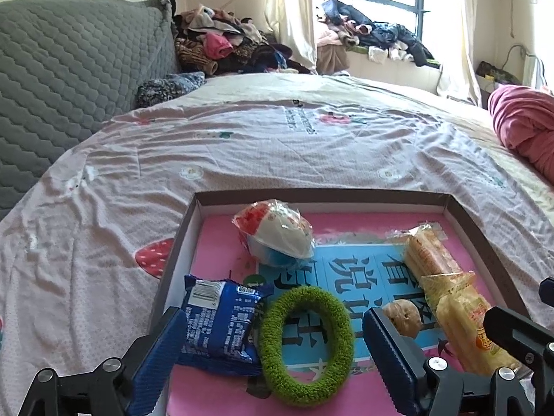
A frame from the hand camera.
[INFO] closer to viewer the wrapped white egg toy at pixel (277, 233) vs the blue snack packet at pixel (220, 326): The blue snack packet
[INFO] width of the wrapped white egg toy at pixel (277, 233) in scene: 5 centimeters
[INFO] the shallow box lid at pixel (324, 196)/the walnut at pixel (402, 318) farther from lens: The shallow box lid
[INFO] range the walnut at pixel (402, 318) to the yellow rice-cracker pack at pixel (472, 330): 5 centimeters
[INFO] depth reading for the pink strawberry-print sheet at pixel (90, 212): 29 centimeters
